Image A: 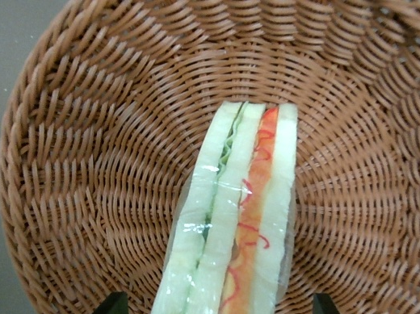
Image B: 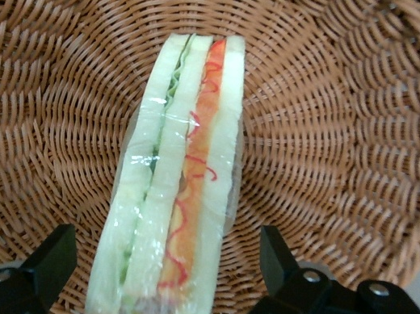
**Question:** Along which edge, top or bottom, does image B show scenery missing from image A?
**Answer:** bottom

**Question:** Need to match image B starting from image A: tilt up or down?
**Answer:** down

